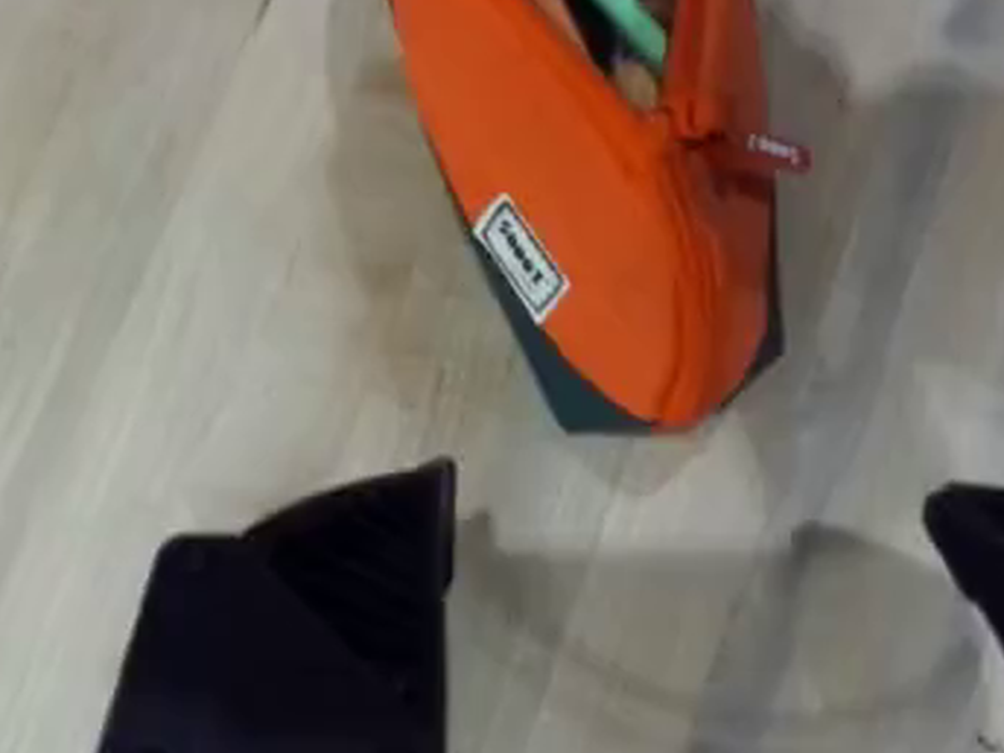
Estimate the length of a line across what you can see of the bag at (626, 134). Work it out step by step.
Actual size ≈ 9.7 cm
Edges: (447, 178), (765, 100)
Apparent size = √((765 − 447)² + (178 − 100)²) = 327 px
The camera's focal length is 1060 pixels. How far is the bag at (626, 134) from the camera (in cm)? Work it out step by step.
Depth = focal length × actual size / apparent size = 1060 × 9.7 / 327 = 31.4 cm
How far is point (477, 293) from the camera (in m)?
0.368
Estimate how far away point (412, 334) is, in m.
0.367
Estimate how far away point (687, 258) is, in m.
0.278
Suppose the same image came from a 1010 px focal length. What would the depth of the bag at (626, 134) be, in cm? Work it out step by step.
Depth = focal length × actual size / apparent size = 1010 × 9.7 / 327 = 30.0 cm
